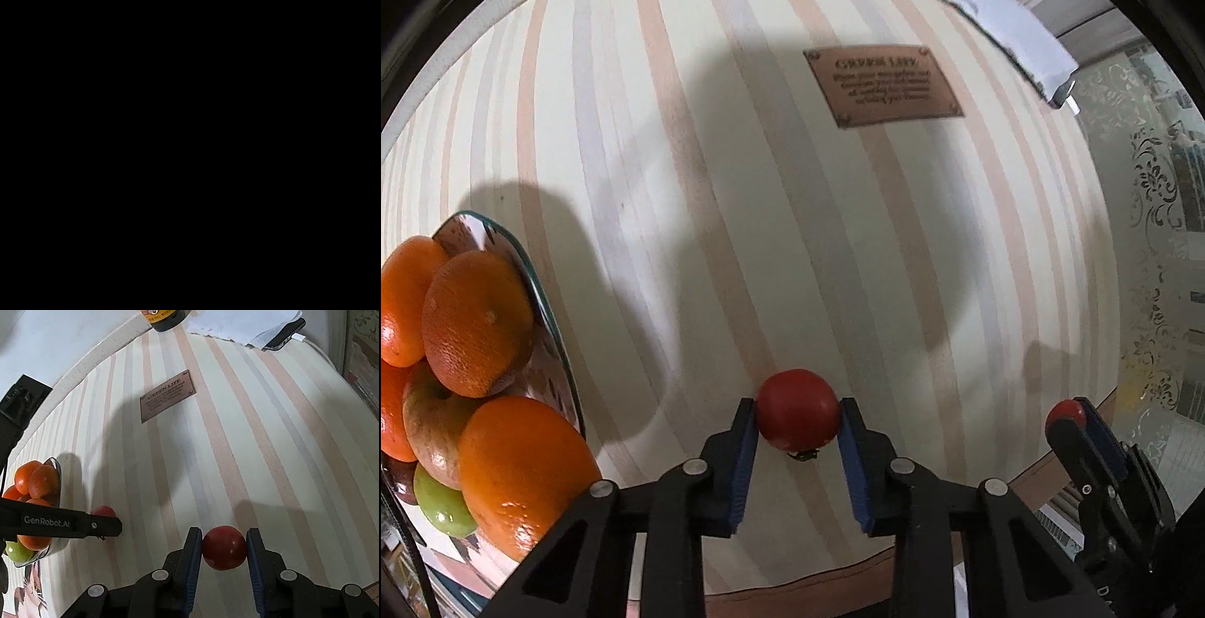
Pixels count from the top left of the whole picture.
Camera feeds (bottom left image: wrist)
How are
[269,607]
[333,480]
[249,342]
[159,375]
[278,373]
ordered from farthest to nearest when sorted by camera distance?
[159,375]
[249,342]
[278,373]
[333,480]
[269,607]

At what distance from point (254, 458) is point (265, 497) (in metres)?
0.032

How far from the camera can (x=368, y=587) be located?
87 millimetres

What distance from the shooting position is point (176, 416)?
0.734 ft

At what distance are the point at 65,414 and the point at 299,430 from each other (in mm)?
431

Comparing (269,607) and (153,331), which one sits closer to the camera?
(269,607)

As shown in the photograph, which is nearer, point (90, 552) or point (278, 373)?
point (278, 373)

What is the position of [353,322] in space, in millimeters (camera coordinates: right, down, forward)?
(250, -242, 217)

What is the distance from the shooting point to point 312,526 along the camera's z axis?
4.89 inches

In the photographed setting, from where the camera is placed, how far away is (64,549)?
0.795ft

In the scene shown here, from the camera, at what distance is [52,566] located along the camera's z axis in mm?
247

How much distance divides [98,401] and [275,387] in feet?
0.912

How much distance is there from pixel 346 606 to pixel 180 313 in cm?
41.7

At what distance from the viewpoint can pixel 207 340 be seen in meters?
0.260

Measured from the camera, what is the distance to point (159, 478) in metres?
0.202

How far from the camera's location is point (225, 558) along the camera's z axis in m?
0.100

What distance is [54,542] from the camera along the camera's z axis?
26.0 centimetres

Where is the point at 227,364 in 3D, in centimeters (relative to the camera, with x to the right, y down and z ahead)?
(3.9, -11.1, 22.1)

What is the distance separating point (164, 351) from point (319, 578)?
1.101ft

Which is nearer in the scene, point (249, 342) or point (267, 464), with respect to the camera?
point (267, 464)

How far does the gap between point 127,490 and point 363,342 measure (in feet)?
1.346

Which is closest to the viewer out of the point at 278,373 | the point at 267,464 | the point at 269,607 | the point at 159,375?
the point at 269,607

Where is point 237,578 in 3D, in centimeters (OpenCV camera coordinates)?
(3.2, 8.1, 13.5)
